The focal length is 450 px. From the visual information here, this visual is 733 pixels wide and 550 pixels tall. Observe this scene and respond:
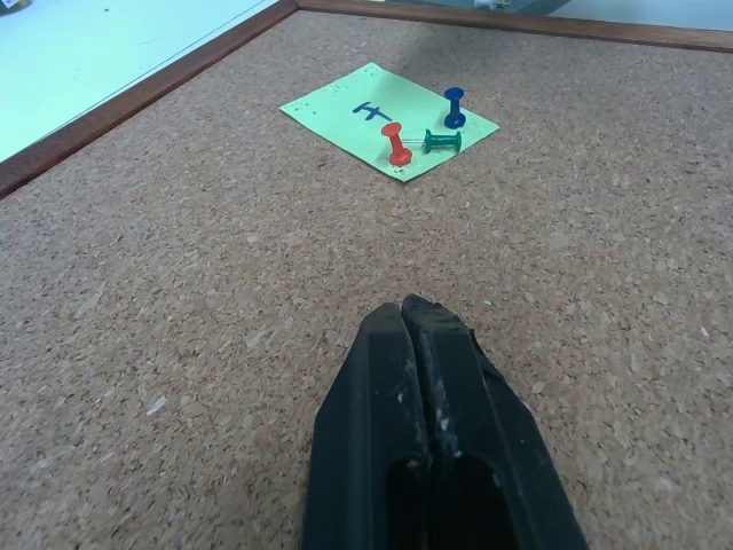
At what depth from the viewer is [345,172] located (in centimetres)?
15.2

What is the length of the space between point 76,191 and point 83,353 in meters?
0.074

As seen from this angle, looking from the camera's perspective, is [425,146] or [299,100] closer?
[425,146]

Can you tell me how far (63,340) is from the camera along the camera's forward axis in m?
0.112

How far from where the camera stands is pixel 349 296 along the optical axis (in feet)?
0.379

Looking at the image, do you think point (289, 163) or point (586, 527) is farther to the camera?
point (289, 163)

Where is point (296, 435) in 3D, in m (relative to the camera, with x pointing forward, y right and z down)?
(0.092, -0.014, 0.032)

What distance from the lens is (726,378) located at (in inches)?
3.67

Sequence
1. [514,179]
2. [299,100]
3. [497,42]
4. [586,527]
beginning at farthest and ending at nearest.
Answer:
1. [497,42]
2. [299,100]
3. [514,179]
4. [586,527]

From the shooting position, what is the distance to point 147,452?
3.61 inches

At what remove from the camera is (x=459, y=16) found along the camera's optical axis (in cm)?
24.0

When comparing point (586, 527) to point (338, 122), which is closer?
point (586, 527)

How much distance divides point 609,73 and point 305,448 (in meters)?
0.191

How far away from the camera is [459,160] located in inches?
5.97

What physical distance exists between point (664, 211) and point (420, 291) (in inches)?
3.04

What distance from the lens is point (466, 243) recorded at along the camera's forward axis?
0.411 feet

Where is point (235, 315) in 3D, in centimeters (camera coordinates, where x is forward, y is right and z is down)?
(11.4, -3.3, 1.0)

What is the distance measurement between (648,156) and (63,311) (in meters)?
0.182

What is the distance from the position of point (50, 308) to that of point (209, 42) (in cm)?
18.6

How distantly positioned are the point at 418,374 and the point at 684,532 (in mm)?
55

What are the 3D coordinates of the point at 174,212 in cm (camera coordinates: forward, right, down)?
(14.3, -6.1, -2.1)

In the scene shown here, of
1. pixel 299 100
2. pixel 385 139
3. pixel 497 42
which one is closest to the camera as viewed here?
pixel 385 139

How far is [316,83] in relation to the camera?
7.86 inches
